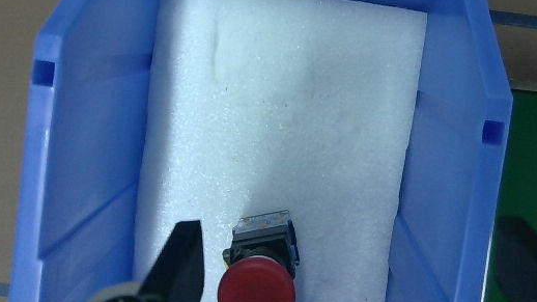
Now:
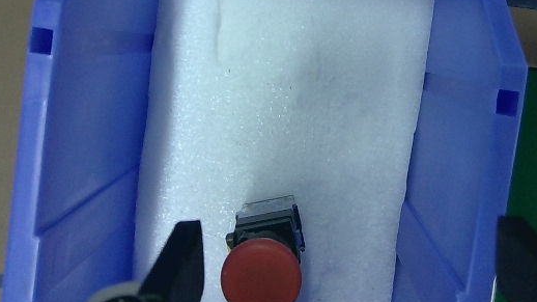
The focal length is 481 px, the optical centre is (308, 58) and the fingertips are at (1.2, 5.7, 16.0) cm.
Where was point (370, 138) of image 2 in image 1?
[364, 154]
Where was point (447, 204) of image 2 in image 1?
[436, 224]
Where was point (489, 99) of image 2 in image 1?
[476, 128]
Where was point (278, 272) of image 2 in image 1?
[272, 290]
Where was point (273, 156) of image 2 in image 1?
[269, 171]
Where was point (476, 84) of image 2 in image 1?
[464, 109]
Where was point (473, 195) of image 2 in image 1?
[460, 218]
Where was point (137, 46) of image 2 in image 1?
[136, 66]
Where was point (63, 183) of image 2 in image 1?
[65, 206]
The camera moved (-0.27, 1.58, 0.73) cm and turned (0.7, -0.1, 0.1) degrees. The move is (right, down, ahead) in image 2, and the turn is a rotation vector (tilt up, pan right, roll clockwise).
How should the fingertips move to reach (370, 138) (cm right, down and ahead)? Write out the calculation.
Match in image 1: (364, 154)
Lens distortion: small
Corrected for the turn = (364, 154) rotated by (-0.7, 0.1, -0.1) degrees = (365, 160)
Shift in y = 160 − 138 = 22 px
Pixels from centre = 160 − 58 = 102 px
Depth = (focal length × move down − pixels from centre × move ahead) / shift = (481 × 1.58 − 102 × 0.73) / 22 = (759.98 − 74.46) / 22 = 685.52 / 22 = 31.2 cm
Right of the camera = (x − centre x) × depth / focal length = (370 − 308) × 31.2 / 481 = 4.0 cm
Down from the camera = (y − centre y) × depth / focal length = (138 − 58) × 31.2 / 481 = 5.2 cm
Offset = (right, down, depth) − fingertips = (4.0, 5.2, 31.2) − (1.2, 5.7, 16.0) = (2.8, -0.5, 15.2) cm
Between the fingers? no
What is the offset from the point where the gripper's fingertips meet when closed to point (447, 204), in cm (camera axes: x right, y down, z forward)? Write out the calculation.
Match in image 1: (436, 224)
Lens distortion: small
Corrected for the turn = (436, 224) rotated by (-0.7, 0.1, -0.1) degrees = (438, 230)
Shift in y = 230 − 204 = 26 px
Pixels from centre = 230 − 58 = 172 px
Depth = (focal length × move down − pixels from centre × move ahead) / shift = (481 × 1.58 − 172 × 0.73) / 26 = (759.98 − 125.56) / 26 = 634.42 / 26 = 24.4 cm
Right of the camera = (x − centre x) × depth / focal length = (447 − 308) × 24.4 / 481 = 7.1 cm
Down from the camera = (y − centre y) × depth / focal length = (204 − 58) × 24.4 / 481 = 7.4 cm
Offset = (right, down, depth) − fingertips = (7.1, 7.4, 24.4) − (1.2, 5.7, 16.0) = (5.9, 1.7, 8.4) cm
Between the fingers? no
